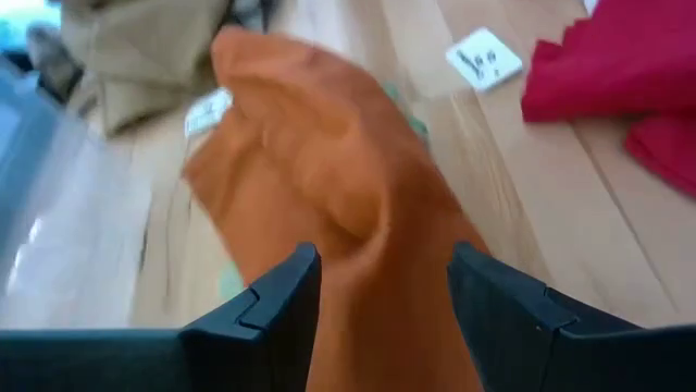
Q: Which way to the red towel seen at (x=620, y=70) from the tool tip, left or right?
A: right
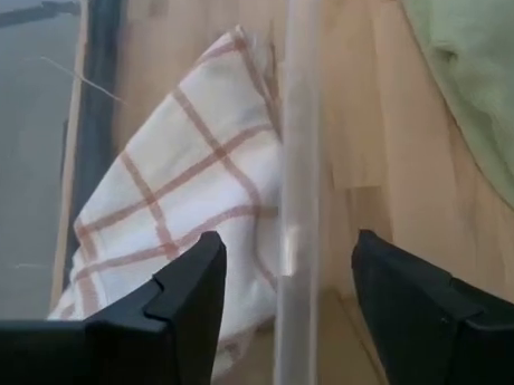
Q: Which way to the light green towel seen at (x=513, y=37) from the tool tip, left or right?
A: right
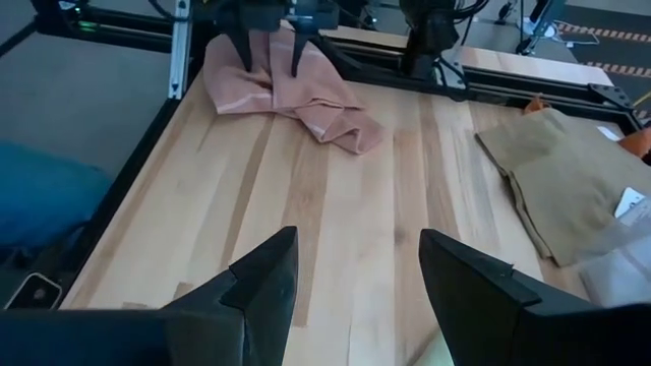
Q: Which way to the cloth seen at (x=312, y=97) from the tool tip, left or right?
A: left
